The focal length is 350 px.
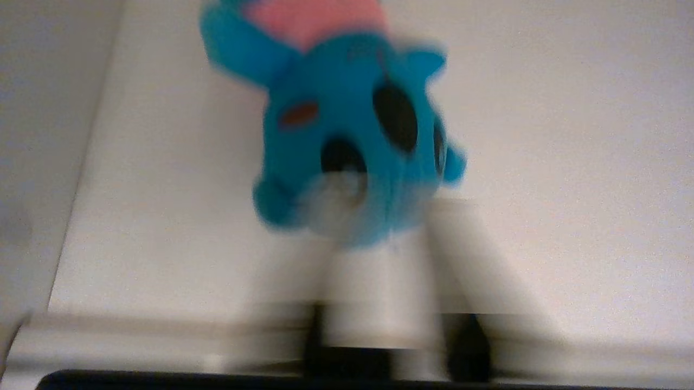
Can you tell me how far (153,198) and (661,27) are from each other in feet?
1.48

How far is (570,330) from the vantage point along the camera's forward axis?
256 mm

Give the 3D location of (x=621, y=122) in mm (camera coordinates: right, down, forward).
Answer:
(231, -67, 293)

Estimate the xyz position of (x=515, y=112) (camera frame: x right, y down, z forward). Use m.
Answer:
(0.130, -0.069, 0.272)

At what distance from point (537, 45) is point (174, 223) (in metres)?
0.31

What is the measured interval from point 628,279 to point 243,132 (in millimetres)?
308

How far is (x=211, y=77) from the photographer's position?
0.748ft

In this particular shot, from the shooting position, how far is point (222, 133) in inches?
8.81

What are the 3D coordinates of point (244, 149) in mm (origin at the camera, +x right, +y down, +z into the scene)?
(-67, -33, 225)

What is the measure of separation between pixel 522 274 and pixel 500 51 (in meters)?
0.18

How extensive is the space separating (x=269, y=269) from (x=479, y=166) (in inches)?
6.50

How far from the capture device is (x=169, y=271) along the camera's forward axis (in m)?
0.21

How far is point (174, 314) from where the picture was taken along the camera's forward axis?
0.672ft

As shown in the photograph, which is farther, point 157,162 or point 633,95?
point 633,95

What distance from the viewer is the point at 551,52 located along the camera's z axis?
0.29 meters

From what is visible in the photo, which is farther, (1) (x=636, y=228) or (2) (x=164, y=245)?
(1) (x=636, y=228)

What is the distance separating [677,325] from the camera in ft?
0.90

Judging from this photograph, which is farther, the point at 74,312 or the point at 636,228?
the point at 636,228

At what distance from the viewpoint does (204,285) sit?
0.686 ft

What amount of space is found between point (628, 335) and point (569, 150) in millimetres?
148

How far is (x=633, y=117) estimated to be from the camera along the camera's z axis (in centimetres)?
29.7
